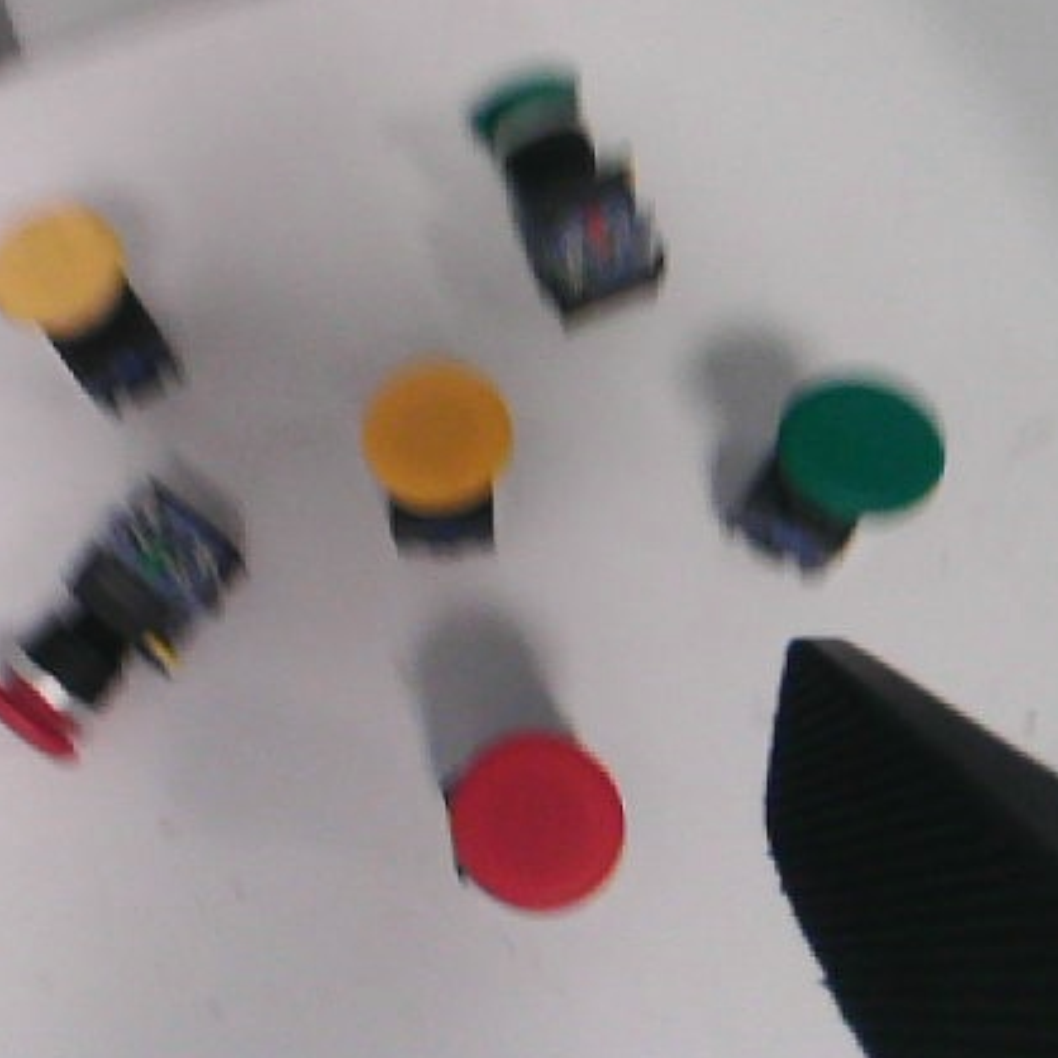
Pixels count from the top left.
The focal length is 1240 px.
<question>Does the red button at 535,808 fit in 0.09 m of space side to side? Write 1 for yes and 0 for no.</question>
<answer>1</answer>
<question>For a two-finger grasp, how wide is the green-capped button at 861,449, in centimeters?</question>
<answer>3.8 cm</answer>
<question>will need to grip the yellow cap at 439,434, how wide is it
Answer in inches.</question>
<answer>1.5 in</answer>
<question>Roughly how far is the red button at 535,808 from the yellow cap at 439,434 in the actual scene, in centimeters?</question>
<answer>9.2 cm</answer>
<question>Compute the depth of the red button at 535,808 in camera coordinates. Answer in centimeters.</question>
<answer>28.4 cm</answer>
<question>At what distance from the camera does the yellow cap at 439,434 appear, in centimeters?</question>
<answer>31.3 cm</answer>
